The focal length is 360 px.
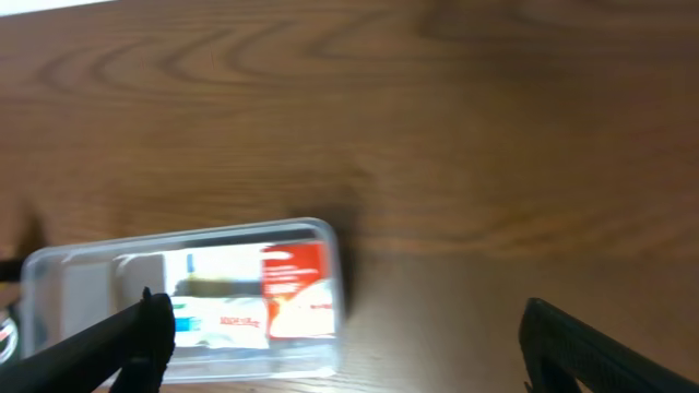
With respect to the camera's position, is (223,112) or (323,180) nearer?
(323,180)

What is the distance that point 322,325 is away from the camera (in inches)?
12.94

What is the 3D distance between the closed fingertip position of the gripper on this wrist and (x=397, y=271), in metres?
0.297

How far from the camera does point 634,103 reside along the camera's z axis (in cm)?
35.5

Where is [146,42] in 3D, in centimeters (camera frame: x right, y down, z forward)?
(-26.8, -20.6, 47.2)

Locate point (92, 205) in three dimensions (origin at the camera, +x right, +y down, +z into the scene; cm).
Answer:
(-33.5, 1.4, 46.3)

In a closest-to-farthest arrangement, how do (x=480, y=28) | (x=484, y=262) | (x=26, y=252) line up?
(x=484, y=262)
(x=480, y=28)
(x=26, y=252)

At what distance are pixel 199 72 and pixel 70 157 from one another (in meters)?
0.216

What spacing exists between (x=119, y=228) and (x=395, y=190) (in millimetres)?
354

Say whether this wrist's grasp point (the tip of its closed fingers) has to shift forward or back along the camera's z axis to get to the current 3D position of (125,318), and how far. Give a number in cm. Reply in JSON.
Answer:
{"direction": "back", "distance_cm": 1.8}

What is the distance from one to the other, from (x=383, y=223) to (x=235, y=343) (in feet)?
0.640

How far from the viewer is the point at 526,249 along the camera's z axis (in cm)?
36.0

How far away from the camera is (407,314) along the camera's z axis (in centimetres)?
37.6

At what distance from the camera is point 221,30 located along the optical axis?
45.3 centimetres

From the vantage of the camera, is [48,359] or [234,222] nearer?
[48,359]

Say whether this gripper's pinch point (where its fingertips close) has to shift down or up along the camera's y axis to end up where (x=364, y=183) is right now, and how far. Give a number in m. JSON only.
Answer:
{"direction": "up", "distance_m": 0.047}

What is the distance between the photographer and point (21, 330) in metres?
0.437

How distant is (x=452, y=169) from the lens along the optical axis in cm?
38.2

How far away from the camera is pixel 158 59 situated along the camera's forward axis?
1.528 feet

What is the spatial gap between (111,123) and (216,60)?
0.168 meters

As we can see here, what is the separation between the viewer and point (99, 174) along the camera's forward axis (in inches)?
18.32

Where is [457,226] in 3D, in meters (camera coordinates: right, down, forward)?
(0.117, 0.033, 0.375)

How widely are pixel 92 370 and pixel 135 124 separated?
0.475m

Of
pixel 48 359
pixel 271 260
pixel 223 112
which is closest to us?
pixel 48 359

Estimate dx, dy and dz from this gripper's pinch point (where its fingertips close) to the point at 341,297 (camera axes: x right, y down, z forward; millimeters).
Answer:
(-5, 78, 296)

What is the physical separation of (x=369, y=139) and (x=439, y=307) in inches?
7.76
